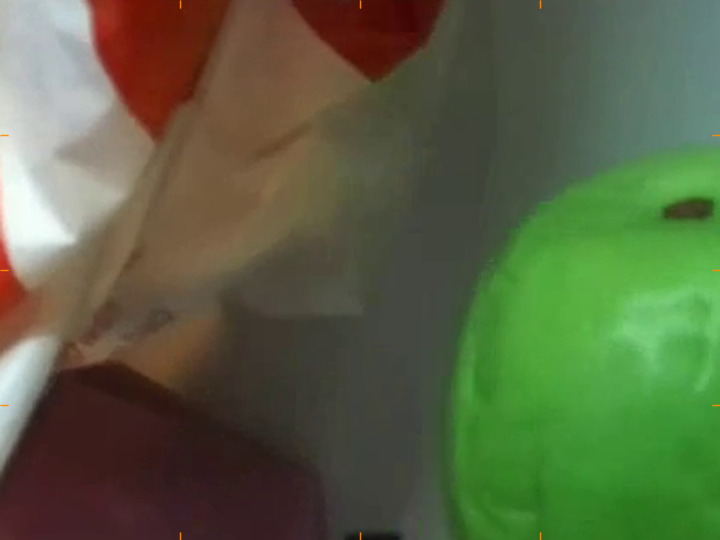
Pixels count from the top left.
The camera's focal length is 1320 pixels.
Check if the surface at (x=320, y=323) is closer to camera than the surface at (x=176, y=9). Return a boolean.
False
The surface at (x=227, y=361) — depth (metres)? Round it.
0.26
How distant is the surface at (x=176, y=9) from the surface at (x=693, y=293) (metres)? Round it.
0.06
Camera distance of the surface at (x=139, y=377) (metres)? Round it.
0.26
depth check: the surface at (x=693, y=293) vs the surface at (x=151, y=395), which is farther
surface at (x=151, y=395)
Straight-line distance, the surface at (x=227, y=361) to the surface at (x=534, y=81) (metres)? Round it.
0.08
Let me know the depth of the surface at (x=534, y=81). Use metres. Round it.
0.22
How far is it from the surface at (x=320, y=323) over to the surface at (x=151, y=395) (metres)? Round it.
0.04
